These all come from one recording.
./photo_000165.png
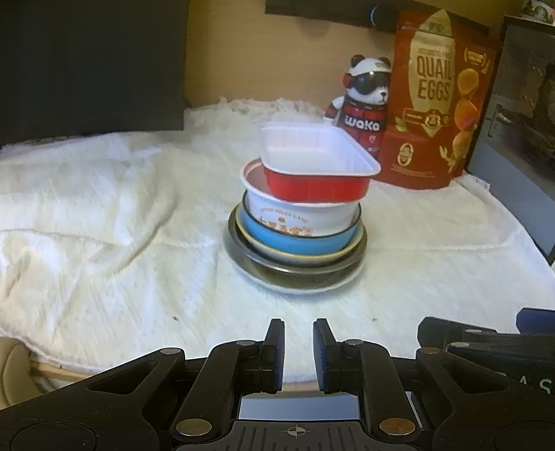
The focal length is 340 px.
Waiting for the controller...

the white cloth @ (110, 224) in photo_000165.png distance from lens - 462 millimeters.
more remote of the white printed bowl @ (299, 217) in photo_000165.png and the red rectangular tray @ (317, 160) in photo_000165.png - The red rectangular tray.
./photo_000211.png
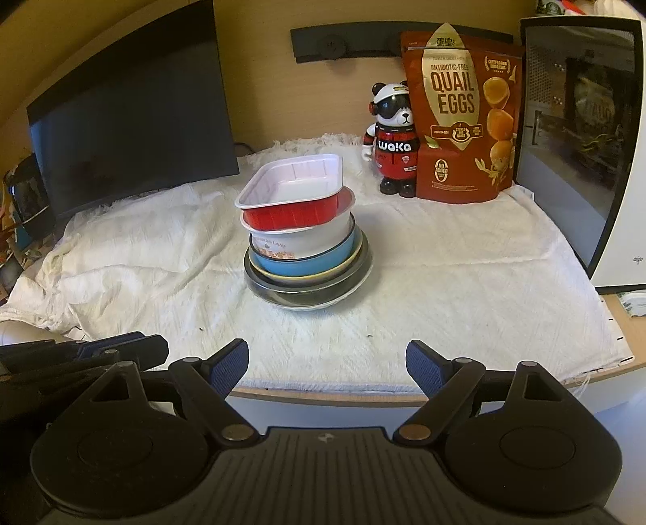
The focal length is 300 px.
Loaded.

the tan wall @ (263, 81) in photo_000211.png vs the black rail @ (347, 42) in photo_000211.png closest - The black rail.
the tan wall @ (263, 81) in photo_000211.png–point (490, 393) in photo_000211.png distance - 747 millimeters.
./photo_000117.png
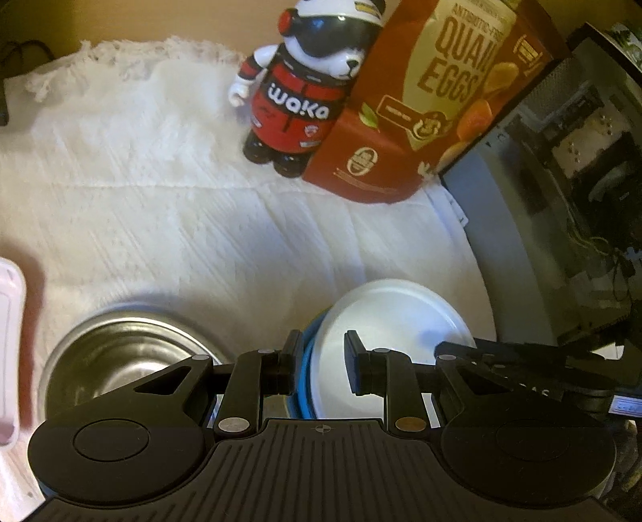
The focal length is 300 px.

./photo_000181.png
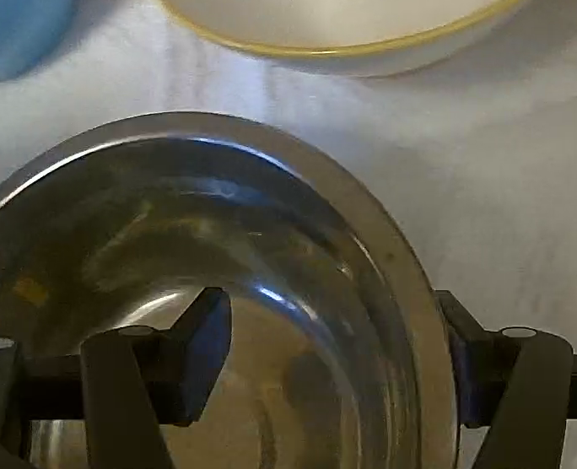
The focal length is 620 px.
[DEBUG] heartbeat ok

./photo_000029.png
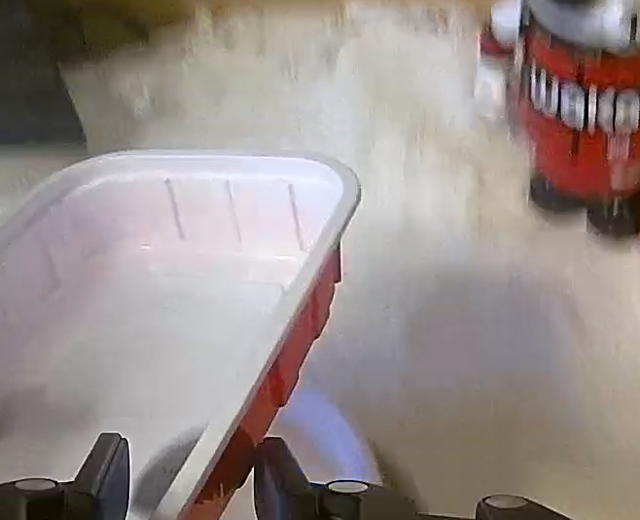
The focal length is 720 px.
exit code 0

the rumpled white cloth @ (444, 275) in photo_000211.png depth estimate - 441 millimeters.
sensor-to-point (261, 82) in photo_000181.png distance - 230 millimeters.
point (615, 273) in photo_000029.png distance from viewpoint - 447 millimeters.
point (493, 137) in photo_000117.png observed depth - 434 millimeters.
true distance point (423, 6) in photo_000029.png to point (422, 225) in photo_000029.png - 150 millimeters.
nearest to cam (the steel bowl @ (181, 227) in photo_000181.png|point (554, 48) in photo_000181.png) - The steel bowl @ (181, 227) in photo_000181.png.
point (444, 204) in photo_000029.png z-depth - 494 millimeters.
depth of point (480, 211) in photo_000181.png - 178 millimeters.
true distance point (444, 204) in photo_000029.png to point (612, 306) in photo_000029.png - 135 millimeters.
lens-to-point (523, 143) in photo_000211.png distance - 530 millimeters.
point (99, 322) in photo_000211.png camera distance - 433 millimeters.
